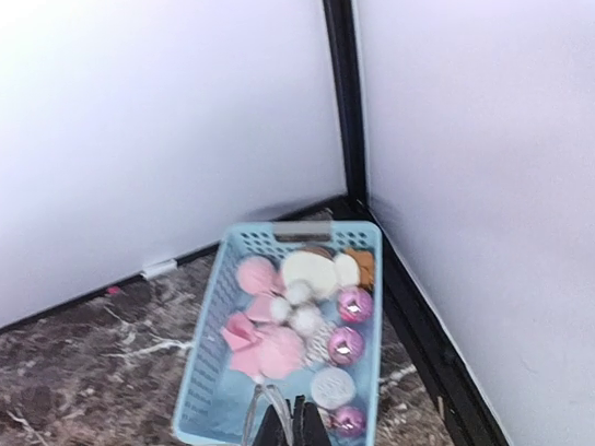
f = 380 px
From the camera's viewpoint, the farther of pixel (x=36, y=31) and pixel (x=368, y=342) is pixel (x=368, y=342).
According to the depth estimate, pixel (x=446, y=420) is 0.384 m from the camera.
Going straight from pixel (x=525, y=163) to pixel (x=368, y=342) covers 0.295 m.
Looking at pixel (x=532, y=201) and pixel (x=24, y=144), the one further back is pixel (x=24, y=144).
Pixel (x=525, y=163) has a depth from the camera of 0.242 m.
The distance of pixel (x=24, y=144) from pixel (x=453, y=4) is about 0.508 m.
